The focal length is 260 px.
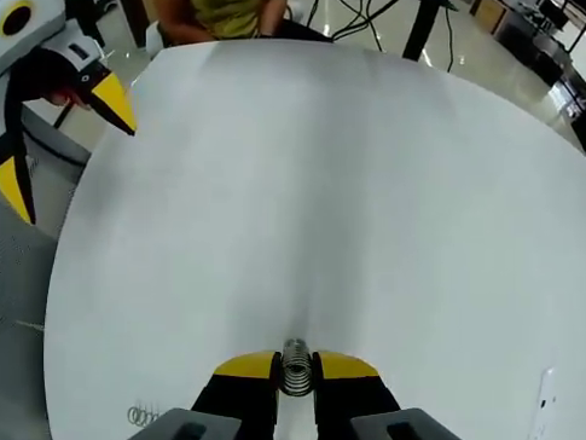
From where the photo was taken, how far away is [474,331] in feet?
0.565

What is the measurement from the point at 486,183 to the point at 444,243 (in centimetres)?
11.4

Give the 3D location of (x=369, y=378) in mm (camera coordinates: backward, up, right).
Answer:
(-75, -55, 27)

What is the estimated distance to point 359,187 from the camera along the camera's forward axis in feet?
0.727

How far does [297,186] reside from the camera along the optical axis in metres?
0.220

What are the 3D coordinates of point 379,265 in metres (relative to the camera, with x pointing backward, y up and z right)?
(-0.195, -0.036, 0.070)

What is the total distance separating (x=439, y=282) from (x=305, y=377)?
15.4cm

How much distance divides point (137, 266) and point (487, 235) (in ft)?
1.104

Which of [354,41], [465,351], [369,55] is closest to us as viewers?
[465,351]

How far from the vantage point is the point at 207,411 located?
0.057 meters

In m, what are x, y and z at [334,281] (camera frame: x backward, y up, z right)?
(-0.189, -0.046, 0.031)

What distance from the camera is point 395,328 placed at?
175 mm

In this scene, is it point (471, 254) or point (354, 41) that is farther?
point (354, 41)

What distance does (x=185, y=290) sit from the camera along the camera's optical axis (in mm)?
182

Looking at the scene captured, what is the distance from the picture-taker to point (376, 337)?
0.172m

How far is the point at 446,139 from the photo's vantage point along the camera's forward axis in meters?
0.255

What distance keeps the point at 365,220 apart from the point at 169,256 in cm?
16.6

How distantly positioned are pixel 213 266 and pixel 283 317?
0.219ft

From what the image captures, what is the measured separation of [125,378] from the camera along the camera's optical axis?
0.149m

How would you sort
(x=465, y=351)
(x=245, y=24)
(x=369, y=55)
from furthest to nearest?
1. (x=245, y=24)
2. (x=369, y=55)
3. (x=465, y=351)

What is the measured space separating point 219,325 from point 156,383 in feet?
0.251

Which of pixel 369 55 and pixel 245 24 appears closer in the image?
pixel 369 55

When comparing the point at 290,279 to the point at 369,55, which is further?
the point at 369,55
